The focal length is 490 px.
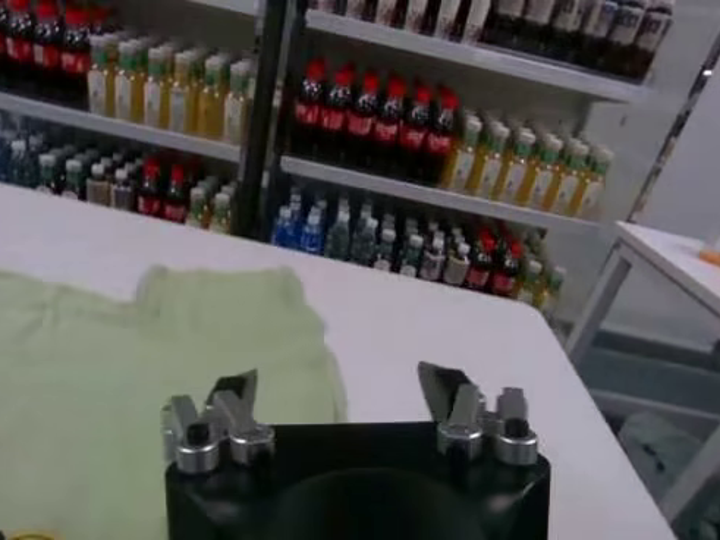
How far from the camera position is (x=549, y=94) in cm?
154.5

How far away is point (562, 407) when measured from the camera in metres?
0.48

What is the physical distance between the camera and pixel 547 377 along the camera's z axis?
518 mm

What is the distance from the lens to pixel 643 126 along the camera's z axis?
125.9 centimetres

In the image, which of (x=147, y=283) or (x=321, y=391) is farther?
(x=147, y=283)

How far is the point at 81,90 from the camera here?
4.098 ft

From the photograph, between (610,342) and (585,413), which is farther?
(610,342)

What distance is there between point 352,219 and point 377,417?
3.620 ft

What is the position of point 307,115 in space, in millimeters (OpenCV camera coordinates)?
(-139, -399, 1254)

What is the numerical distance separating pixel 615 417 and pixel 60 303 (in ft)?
4.78

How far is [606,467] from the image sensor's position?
41.7cm

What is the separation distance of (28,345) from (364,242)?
104.4 centimetres

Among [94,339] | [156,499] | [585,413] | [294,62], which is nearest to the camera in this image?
[156,499]

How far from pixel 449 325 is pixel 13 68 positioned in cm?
133.5

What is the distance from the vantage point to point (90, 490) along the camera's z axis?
0.28 metres

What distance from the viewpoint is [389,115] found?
4.146 ft

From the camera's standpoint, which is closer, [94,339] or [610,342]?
[94,339]

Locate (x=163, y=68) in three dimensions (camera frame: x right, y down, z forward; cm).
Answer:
(-50.7, -51.8, 122.2)

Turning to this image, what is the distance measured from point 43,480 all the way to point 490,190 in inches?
48.36

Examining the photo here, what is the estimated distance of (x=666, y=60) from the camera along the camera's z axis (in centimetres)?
121.4

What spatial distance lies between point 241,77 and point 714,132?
1.65 m

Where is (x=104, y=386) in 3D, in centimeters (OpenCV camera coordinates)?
(-19.3, 8.8, 35.4)

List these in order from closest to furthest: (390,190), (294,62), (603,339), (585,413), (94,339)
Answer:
(94,339) → (585,413) → (294,62) → (390,190) → (603,339)
